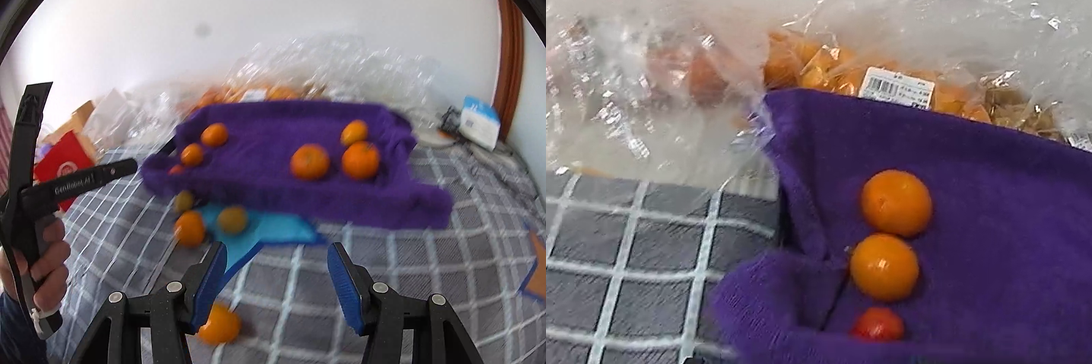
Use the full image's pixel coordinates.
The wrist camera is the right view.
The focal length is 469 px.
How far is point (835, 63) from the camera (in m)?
0.37
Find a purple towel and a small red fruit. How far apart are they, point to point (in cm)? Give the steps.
Purple towel: pixel (1008, 209), depth ≈ 30.2 cm
Small red fruit: pixel (877, 325), depth ≈ 19.1 cm
Offset in the image plane ≈ 12.4 cm
Depth offset = 30.2 - 19.1 = 11.1 cm
Straight-line distance = sqrt(offset in the image plane^2 + depth offset^2) = sqrt(12.4^2 + 11.1^2) = 16.6 cm
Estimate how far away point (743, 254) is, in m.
0.23
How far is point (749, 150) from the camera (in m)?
0.25
